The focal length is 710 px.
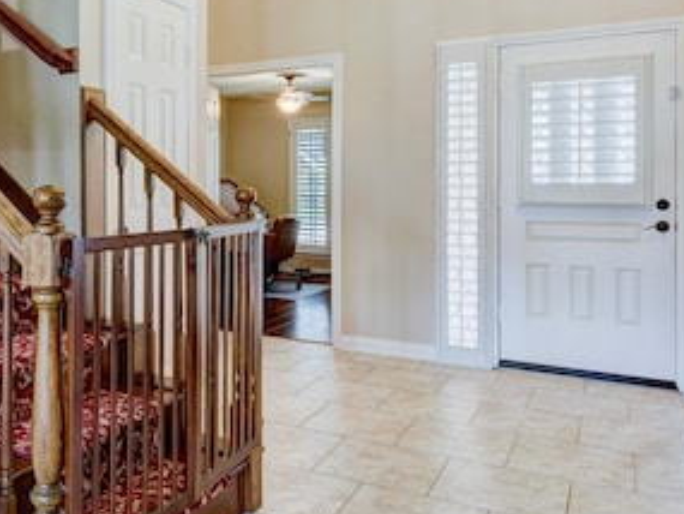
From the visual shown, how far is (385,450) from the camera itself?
3411mm

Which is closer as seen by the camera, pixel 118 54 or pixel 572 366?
pixel 118 54

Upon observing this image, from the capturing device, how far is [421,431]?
3.70m

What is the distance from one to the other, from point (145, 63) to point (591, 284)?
9.85 feet

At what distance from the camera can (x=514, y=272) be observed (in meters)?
4.87

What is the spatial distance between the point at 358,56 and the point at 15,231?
149 inches

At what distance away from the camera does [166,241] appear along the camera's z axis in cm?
202

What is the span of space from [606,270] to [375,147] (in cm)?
156

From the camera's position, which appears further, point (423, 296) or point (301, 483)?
point (423, 296)

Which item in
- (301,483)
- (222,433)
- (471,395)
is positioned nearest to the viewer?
(222,433)

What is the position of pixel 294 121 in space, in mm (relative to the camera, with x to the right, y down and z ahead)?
(-681, -1837, 9610)

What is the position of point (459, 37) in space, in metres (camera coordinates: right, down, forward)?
(0.72, -1.42, 4.76)

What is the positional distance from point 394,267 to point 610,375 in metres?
1.38

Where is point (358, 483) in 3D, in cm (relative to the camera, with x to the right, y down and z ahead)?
(4, 89, 303)

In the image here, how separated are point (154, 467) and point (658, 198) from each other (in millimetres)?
3392

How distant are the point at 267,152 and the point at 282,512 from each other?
742 centimetres

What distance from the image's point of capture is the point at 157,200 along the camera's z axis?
3.34m

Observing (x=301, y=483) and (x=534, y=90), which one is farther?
(x=534, y=90)

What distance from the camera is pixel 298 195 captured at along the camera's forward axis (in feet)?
31.8

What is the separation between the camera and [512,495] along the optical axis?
304 centimetres

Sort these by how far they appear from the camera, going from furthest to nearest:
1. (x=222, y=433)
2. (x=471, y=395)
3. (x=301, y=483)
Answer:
(x=471, y=395)
(x=301, y=483)
(x=222, y=433)

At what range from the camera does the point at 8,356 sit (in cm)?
163

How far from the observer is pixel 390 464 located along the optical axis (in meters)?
3.25
